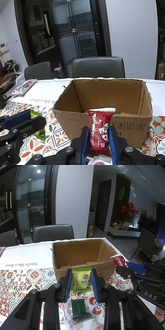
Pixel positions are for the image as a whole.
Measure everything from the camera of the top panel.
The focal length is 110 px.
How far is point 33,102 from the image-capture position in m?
0.598

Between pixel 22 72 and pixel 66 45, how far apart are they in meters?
1.170

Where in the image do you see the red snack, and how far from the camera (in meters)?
(99,131), 0.102 meters

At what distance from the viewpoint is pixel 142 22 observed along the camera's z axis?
0.970 metres

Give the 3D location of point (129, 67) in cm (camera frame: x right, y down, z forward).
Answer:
(61.2, -21.8, 131.4)

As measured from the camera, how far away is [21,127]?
0.339ft

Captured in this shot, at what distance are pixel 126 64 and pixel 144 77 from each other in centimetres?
31.6

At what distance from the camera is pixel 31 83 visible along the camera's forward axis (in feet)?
2.696

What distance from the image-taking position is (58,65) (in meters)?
2.795

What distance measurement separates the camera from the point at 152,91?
450 millimetres

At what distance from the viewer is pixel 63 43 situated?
5.275 feet

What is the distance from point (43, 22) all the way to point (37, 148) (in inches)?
123.11

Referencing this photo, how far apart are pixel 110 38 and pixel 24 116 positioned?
1307 millimetres

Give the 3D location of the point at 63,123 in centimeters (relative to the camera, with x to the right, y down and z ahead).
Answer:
(-5.3, 10.5, 26.6)

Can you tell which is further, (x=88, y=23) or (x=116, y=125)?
(x=88, y=23)

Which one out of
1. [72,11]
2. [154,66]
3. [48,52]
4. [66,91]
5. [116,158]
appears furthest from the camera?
[48,52]

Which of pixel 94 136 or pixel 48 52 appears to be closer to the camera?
pixel 94 136

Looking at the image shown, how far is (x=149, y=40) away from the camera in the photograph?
3.424 ft
